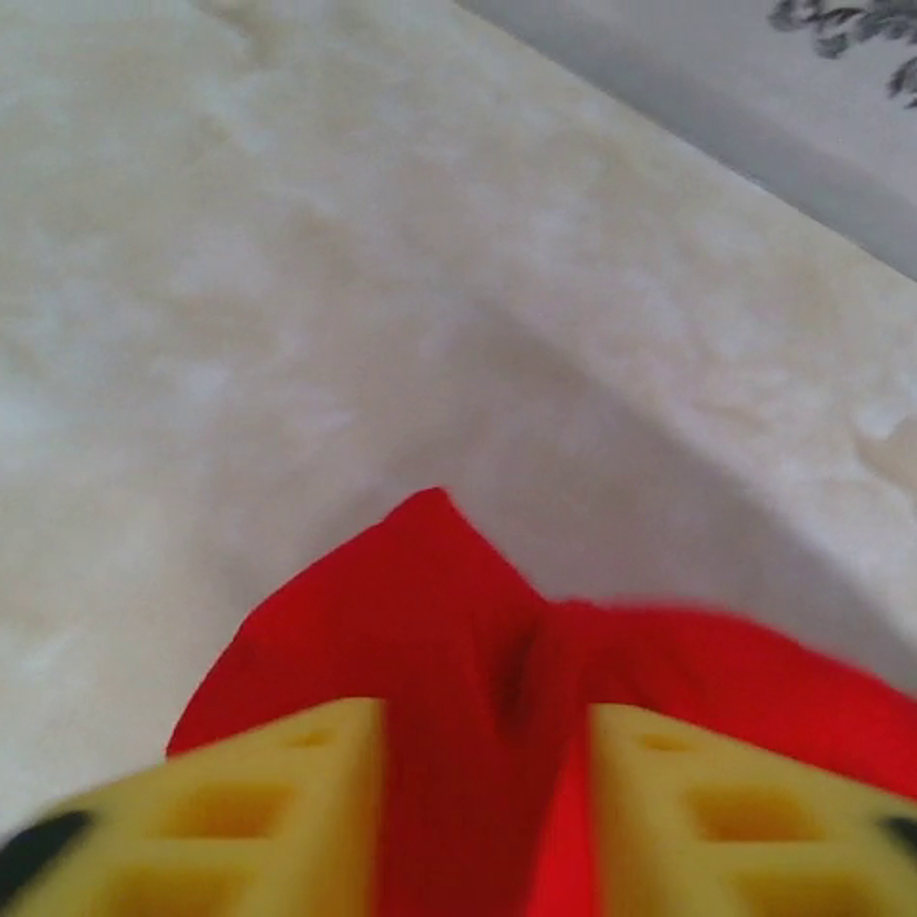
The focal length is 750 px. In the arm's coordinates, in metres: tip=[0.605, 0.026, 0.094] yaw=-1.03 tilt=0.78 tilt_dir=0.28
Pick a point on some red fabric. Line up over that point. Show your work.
Red fabric: at (413, 616)
Spot straight below the gripper: (402, 717)
Offset right in the picture ≈ 0.000 m
Offset up in the picture ≈ 0.021 m
Picture right, in the arm's axes = (cos(yaw), sin(yaw)) = (cos(-1.03), sin(-1.03)) = (0.515, -0.857)
Picture up, in the arm's axes = (-sin(yaw), cos(yaw)) = (0.857, 0.515)
Move = offset right × picture right + offset up × picture up = 0.000 × (0.515, -0.857) + 0.021 × (0.857, 0.515) = (0.018, 0.011) m
Goal = tip + move = (0.605, 0.026) + (0.018, 0.011) = (0.623, 0.037) m
Distance to move = √(0.018² + 0.011²) = 0.021 m
Already lined up (within 0.02 m)? 0.021 ≥ 0.02, so no
